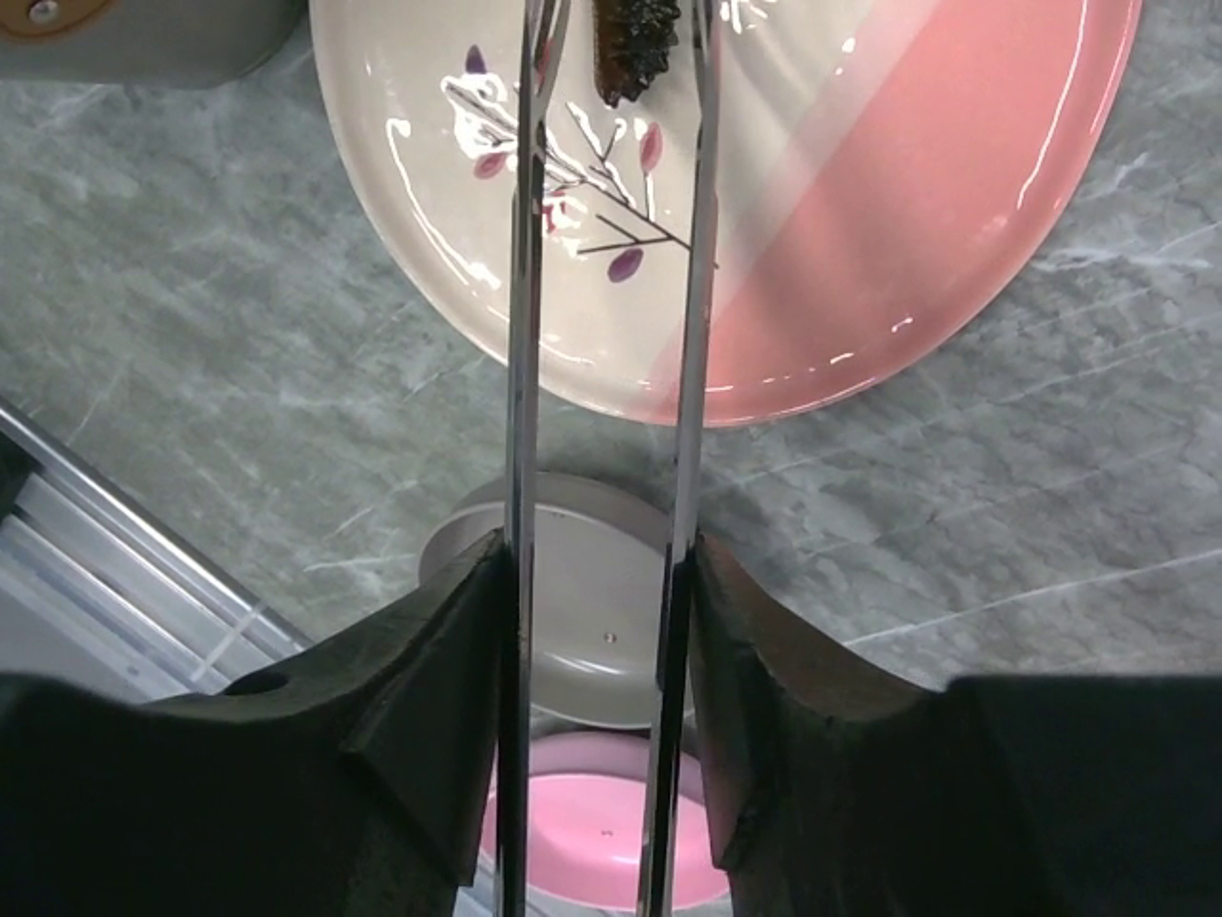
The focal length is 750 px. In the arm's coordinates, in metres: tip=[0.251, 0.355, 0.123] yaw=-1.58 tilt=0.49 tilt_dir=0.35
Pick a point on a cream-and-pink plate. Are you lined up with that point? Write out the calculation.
Cream-and-pink plate: pixel (909, 138)
Spot straight below the gripper: (668, 388)
Error right in the image ≈ 0.063 m
Error up in the image ≈ 0.074 m
Image right, in the arm's axes = (cos(yaw), sin(yaw)) = (cos(-1.58), sin(-1.58)) = (-0.009, -1.000)
Image up, in the arm's axes = (-sin(yaw), cos(yaw)) = (1.000, -0.009)
Move = error right · image right + error up · image up = 0.063 · (-0.009, -1.000) + 0.074 · (1.000, -0.009) = (0.073, -0.064) m
Goal = tip + move = (0.251, 0.355) + (0.073, -0.064) = (0.324, 0.291) m
Distance to move = √(0.073² + (-0.064)²) = 0.097 m
Lined up (within 0.02 m)? 0.097 ≥ 0.02, so no
